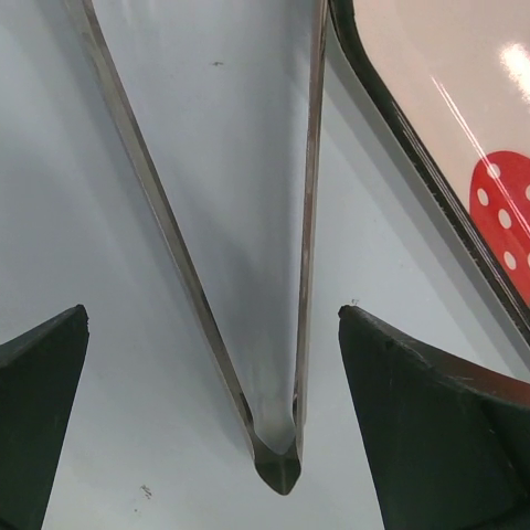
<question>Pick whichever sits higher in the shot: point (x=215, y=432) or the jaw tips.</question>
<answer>the jaw tips</answer>
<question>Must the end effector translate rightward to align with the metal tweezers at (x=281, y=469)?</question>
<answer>yes</answer>
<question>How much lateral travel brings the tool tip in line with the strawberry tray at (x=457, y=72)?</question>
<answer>0.086 m to the right</answer>
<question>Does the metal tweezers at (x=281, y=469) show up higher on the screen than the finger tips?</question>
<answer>no</answer>
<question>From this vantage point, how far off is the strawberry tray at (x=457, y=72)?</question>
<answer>approx. 0.148 m</answer>
